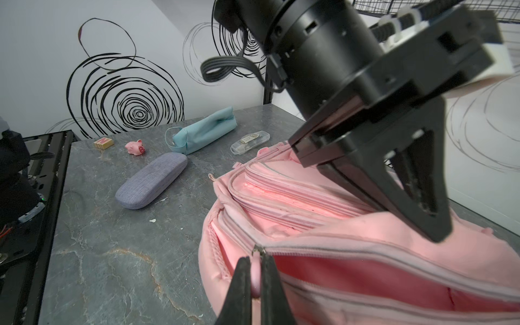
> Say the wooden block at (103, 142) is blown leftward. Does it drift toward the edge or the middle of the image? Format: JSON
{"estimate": "the edge"}
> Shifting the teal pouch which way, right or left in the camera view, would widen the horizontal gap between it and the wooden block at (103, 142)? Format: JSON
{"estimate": "right"}
